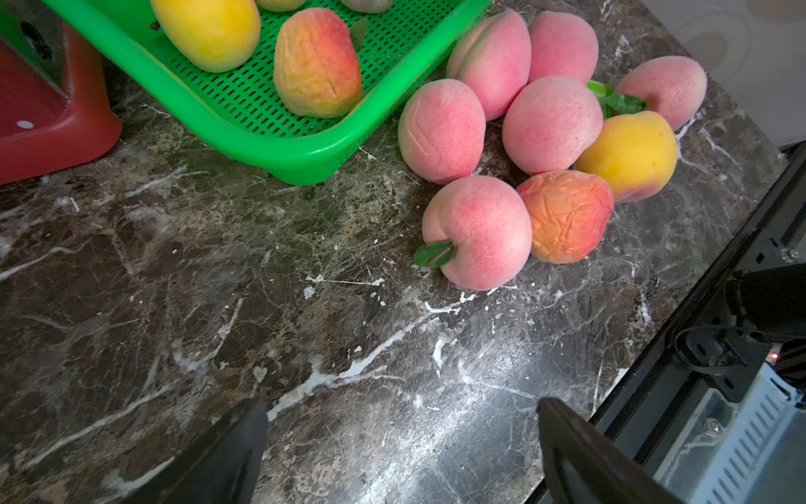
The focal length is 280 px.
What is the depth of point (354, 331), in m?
0.226
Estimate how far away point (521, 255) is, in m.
0.199
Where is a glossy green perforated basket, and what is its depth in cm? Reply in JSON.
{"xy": [228, 106], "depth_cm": 25.1}
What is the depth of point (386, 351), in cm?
22.6
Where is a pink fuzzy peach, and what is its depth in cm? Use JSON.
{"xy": [440, 128], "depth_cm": 21.5}
